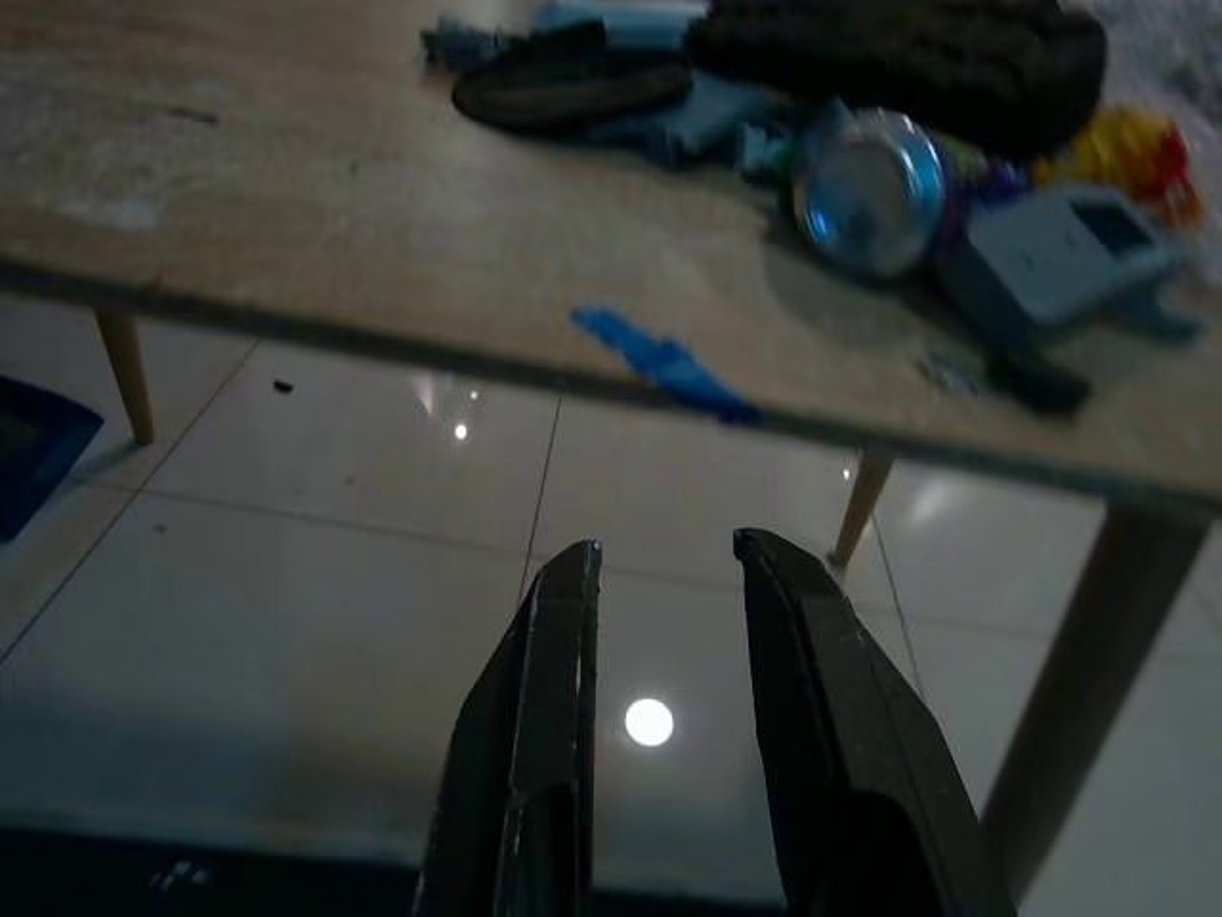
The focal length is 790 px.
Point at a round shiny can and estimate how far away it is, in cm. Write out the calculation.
Pixel: (867, 176)
Edge pixels: (790, 171), (943, 213)
Size in the image = √((943 − 790)² + (213 − 171)²) = 159 px
Physical size ≈ 7.0 cm
Distance = focal length × physical size / size in the image = 790 × 7.0 / 159 = 34.8 cm
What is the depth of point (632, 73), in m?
0.400
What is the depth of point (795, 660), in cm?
8.1
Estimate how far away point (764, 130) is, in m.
0.377
